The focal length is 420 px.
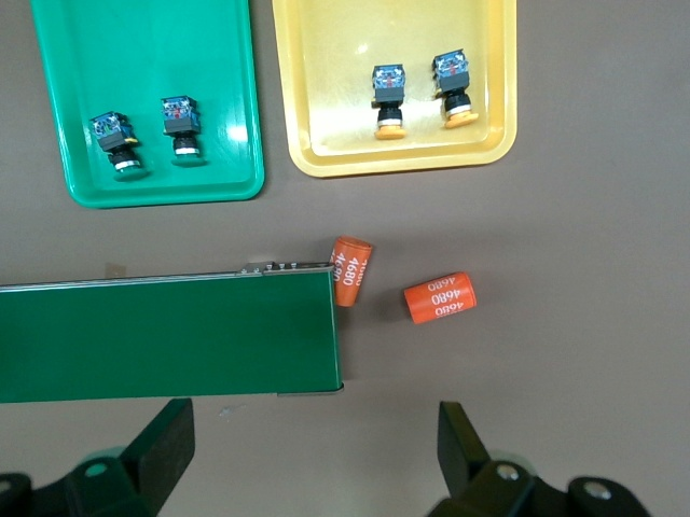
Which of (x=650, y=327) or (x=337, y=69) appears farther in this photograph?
(x=650, y=327)

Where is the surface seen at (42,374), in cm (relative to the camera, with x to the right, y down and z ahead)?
(-38.8, 14.5, 52.5)

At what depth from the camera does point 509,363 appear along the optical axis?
0.566 metres

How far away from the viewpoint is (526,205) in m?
0.521

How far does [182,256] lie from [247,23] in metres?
0.300

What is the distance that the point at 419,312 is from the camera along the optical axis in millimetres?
518

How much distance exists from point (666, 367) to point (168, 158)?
712 millimetres

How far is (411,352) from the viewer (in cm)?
57.0

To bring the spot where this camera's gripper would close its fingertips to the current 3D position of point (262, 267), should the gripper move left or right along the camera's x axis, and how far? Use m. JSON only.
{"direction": "left", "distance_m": 0.094}

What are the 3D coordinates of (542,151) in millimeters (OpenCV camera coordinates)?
(238, -133, 506)

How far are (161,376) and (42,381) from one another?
15.7 centimetres

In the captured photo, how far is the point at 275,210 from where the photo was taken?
0.539 meters

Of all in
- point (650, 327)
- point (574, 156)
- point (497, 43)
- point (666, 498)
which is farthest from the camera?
point (666, 498)

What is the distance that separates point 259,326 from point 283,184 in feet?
0.592

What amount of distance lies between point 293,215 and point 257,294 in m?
0.115

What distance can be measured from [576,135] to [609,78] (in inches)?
2.82

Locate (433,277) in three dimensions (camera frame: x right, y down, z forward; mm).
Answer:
(113, 22, 547)

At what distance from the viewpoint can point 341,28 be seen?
0.488 m

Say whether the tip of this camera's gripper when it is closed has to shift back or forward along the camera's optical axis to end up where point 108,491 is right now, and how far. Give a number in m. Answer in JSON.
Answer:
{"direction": "back", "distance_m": 0.066}

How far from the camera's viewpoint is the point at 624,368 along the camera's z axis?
0.558 m

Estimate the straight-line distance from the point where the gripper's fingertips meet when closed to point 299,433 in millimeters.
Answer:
484

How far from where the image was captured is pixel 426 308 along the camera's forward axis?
51.7 centimetres

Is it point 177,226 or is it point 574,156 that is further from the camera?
point 177,226

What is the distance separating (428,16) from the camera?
48.0 cm

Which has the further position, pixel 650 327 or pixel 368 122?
pixel 650 327

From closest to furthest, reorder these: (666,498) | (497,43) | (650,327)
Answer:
(497,43) → (650,327) → (666,498)

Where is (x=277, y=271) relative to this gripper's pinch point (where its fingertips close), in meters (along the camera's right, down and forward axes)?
(-0.071, -0.046, 0.323)
